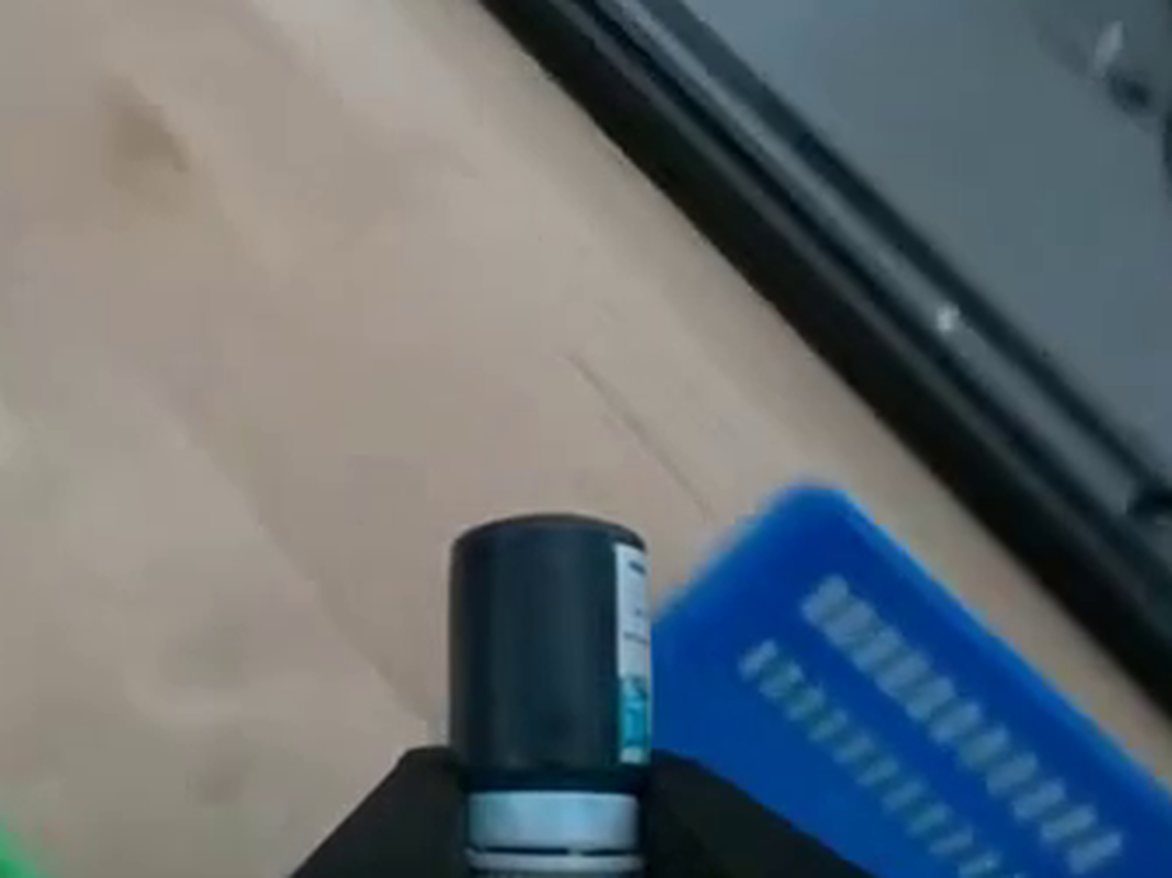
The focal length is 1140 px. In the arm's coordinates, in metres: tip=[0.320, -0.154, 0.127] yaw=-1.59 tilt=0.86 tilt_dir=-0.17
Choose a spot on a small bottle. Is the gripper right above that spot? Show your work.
Small bottle: at (547, 743)
Spot straight below the gripper: (542, 793)
Gap right in the picture ~ -0.003 m
Gap up in the picture ~ -0.001 m
Picture right, in the arm's axes = (cos(yaw), sin(yaw)) = (cos(-1.59), sin(-1.59)) = (-0.019, -1.000)
Picture up, in the arm's axes = (-sin(yaw), cos(yaw)) = (1.000, -0.019)
Move = gap right * picture right + gap up * picture up = -0.003 * (-0.019, -1.000) + (-0.001) * (1.000, -0.019) = (-0.001, 0.003) m
Target = tip + move = (0.320, -0.154) + (-0.001, 0.003) = (0.319, -0.151) m
Length of the move = sqrt((-0.001)**2 + 0.003**2) = 0.003 m
Lined up (within 0.02 m)? 0.003 < 0.02, so yes
